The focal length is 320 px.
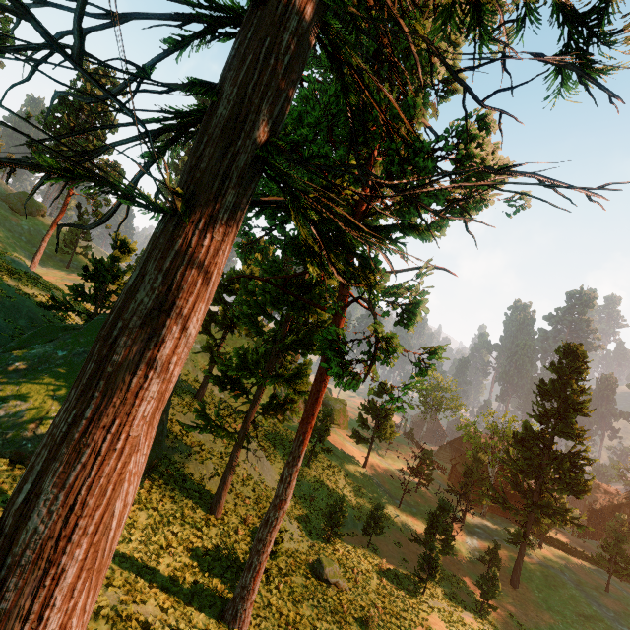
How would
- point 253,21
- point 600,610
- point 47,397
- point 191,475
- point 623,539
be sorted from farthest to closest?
1. point 623,539
2. point 600,610
3. point 191,475
4. point 47,397
5. point 253,21

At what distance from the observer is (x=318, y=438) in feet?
105

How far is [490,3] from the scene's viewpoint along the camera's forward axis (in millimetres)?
6797

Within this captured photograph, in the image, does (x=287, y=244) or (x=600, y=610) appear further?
(x=600, y=610)

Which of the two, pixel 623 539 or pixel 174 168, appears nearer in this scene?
pixel 623 539

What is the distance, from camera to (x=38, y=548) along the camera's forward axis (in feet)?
13.9

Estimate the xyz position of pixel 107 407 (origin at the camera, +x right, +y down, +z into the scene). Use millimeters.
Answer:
(-3063, 1360, 4656)

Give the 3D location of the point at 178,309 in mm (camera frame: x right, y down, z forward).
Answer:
(-2189, -87, 5059)

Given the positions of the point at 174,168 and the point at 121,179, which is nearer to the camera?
the point at 121,179

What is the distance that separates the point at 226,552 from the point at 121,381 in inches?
618

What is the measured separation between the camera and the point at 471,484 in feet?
128

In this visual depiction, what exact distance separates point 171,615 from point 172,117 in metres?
15.5

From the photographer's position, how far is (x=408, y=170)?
29.2 ft

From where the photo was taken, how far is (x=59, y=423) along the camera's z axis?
4645 mm

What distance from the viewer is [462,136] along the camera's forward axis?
29.6ft

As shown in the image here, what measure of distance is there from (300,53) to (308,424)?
11.5m

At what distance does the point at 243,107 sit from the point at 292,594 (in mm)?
19972

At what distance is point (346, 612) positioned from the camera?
16.3m

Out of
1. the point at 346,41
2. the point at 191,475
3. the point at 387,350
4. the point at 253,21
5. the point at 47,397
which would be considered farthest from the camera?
the point at 191,475

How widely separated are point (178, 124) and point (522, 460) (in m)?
42.0

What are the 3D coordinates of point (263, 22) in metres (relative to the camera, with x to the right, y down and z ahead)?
(-0.89, -5.04, 5.42)

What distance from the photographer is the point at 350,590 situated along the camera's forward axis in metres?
18.5

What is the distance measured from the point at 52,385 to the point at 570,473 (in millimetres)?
39124
